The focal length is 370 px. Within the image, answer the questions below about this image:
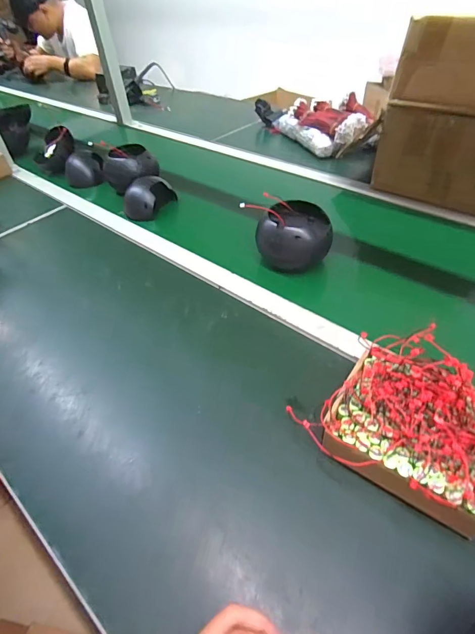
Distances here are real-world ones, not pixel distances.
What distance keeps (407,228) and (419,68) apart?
0.34 metres

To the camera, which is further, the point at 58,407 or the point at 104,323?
the point at 104,323

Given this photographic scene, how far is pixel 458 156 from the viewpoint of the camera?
0.71 meters

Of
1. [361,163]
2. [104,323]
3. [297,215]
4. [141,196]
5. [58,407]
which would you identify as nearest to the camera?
[58,407]

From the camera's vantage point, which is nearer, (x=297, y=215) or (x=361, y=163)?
(x=297, y=215)

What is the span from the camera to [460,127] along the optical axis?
0.68m

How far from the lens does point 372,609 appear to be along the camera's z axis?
0.32m

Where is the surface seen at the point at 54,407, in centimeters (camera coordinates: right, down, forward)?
(-23.8, 11.8, 47.9)

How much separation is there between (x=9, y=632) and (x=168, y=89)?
1917mm

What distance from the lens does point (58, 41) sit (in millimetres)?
1968

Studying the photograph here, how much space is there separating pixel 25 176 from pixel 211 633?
1.16 meters

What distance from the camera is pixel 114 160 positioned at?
86.3 cm

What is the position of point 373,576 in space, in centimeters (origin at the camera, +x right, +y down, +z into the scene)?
(12.5, 23.8, 33.8)

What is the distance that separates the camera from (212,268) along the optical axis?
27.08 inches

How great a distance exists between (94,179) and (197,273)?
0.52m

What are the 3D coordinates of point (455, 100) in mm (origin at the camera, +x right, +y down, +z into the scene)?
(392, -389, 662)

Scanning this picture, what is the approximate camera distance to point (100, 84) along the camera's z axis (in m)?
1.54

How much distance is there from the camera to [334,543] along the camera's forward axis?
0.36 m

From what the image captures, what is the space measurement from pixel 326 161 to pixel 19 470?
0.97m

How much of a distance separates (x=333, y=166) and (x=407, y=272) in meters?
0.35

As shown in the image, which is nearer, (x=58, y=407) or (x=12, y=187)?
(x=58, y=407)

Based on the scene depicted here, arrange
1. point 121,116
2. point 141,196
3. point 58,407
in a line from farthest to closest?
point 121,116 → point 141,196 → point 58,407

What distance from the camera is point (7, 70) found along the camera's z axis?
6.700 feet
